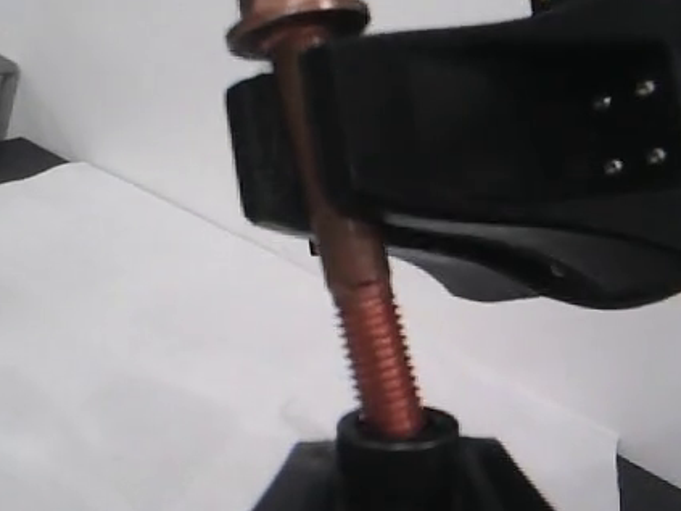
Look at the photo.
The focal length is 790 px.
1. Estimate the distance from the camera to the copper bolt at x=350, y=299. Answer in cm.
11.0 cm
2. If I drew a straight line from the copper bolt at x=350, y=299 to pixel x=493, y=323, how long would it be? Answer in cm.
59.6 cm
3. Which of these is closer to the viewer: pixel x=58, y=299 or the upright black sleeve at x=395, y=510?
the upright black sleeve at x=395, y=510
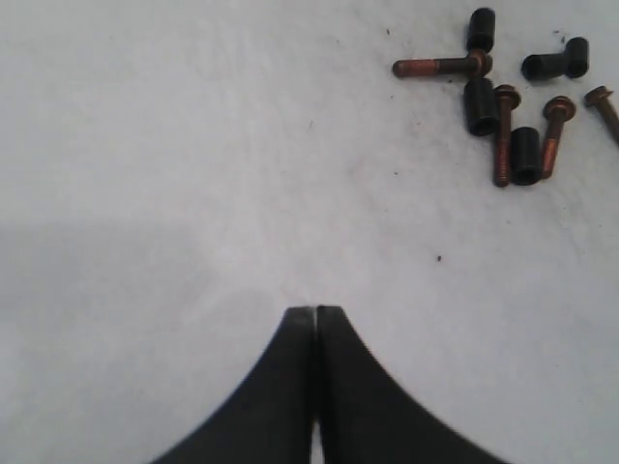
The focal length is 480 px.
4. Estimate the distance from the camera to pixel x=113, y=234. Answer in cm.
17.0 cm
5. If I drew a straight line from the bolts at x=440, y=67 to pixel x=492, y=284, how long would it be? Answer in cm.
13.7 cm
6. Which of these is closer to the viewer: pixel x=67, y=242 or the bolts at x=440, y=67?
pixel x=67, y=242
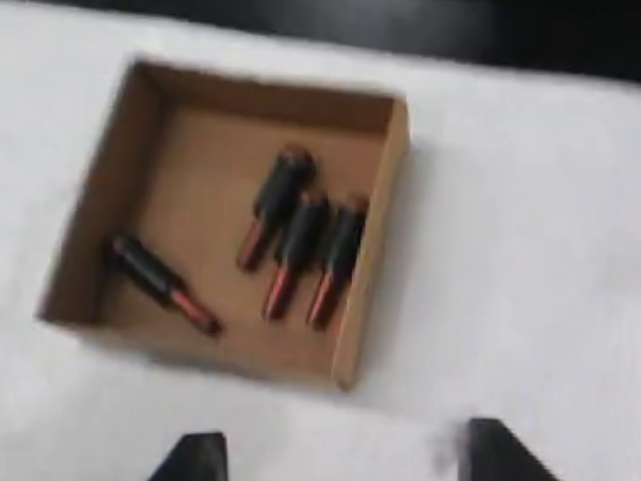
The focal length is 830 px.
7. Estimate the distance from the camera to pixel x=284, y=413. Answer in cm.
39.2 cm
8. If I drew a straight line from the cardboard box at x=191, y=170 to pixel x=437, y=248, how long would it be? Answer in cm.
13.4 cm
